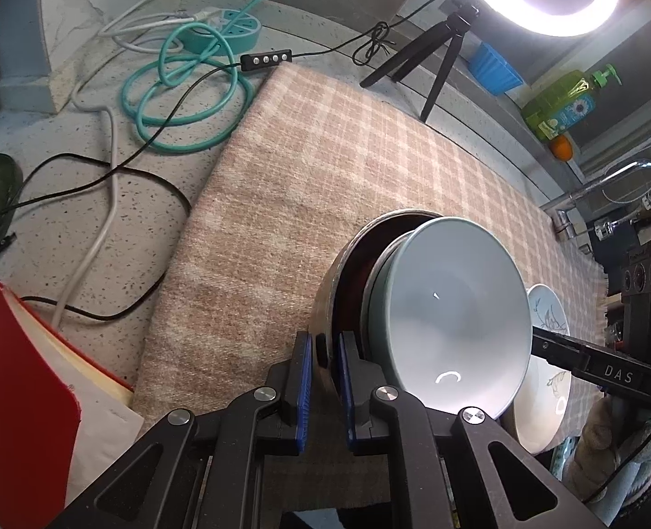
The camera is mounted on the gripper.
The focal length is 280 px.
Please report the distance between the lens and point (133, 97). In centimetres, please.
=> I'd estimate 20.5 cm.
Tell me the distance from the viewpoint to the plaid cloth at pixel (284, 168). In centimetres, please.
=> Around 21.2 cm.
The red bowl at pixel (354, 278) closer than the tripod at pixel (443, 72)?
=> yes
